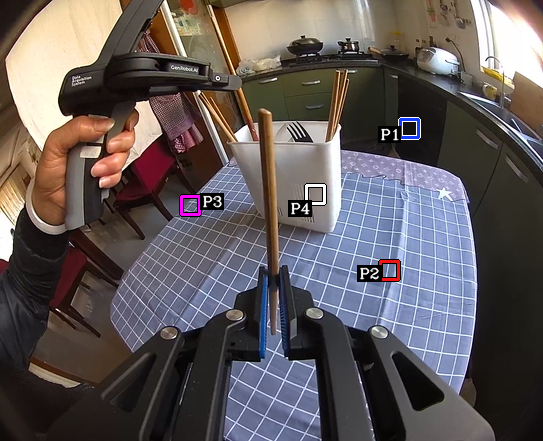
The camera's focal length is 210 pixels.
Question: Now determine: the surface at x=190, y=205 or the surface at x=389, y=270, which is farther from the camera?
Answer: The surface at x=190, y=205

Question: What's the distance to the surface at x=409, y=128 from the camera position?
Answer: 108.7 centimetres

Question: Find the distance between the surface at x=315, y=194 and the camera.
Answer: 26.6 centimetres

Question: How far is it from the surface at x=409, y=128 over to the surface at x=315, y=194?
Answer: 136.6 centimetres

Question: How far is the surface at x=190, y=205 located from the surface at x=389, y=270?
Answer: 43.2 centimetres

